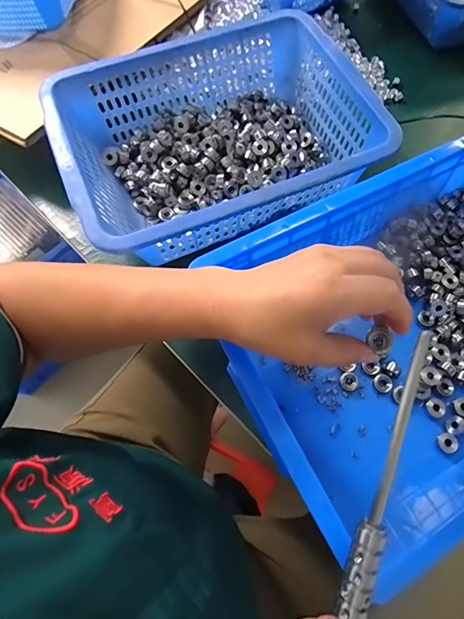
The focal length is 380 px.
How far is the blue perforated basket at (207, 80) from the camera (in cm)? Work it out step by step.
Edges: (67, 199), (377, 93)
Actual span ≈ 40.4 cm
Span in pixels = √((377 − 67)² + (199 − 93)²) = 328 px
Depth = focal length × actual span / span in pixels = 380 × 40.4 / 328 = 46.8 cm
